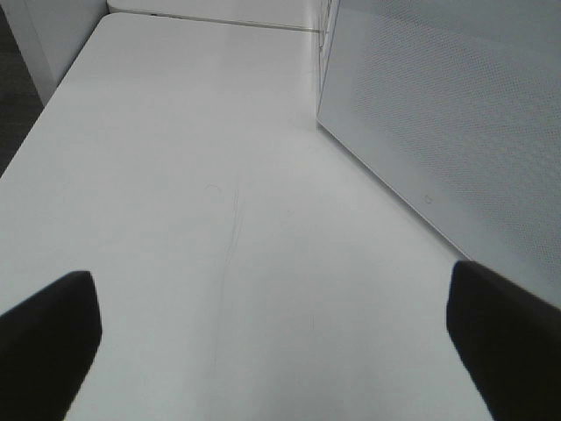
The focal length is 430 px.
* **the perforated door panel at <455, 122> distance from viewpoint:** 14.5 in
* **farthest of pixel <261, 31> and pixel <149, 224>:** pixel <261, 31>
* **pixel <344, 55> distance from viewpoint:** 17.9 in
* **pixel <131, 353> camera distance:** 13.8 in
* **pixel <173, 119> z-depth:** 21.3 in
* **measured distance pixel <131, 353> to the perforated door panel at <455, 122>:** 12.9 in
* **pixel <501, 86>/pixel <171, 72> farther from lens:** pixel <171, 72>
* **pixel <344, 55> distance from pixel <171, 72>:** 10.5 in
